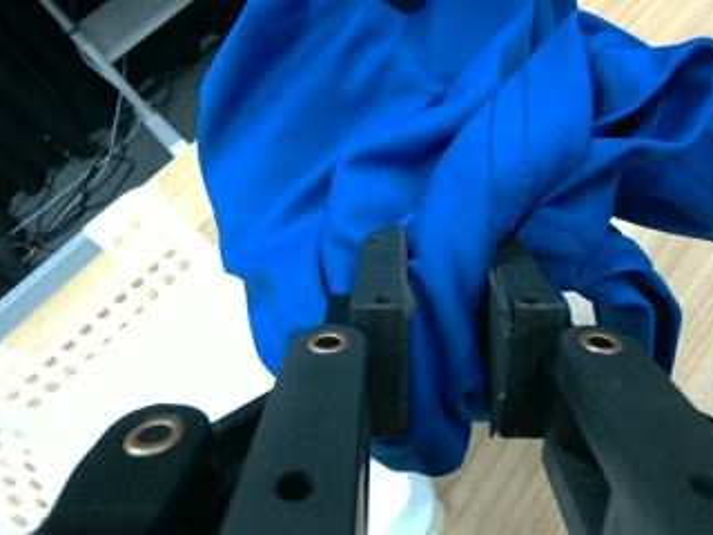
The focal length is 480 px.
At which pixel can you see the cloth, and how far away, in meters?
[451,168], 0.091 meters

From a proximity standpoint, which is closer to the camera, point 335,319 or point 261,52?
point 335,319

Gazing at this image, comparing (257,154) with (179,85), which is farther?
(179,85)

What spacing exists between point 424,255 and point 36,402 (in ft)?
1.087

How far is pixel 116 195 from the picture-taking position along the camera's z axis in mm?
1760

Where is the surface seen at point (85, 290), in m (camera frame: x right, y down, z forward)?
(-0.167, 0.015, 0.314)

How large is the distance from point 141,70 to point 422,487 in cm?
220.1

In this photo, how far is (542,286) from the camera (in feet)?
0.258

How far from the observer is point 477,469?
21.6 centimetres

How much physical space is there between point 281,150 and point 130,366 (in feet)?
0.830

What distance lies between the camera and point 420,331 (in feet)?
0.284

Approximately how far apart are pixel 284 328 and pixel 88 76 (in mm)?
2130

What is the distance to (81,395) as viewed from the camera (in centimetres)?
33.2

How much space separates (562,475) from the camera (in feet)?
0.232

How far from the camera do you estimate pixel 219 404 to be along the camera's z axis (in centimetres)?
28.5

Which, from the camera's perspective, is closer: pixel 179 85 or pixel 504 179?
pixel 504 179

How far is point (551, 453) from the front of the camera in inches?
2.98

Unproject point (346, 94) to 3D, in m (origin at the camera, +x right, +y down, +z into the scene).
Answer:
(-0.002, -0.047, 0.132)
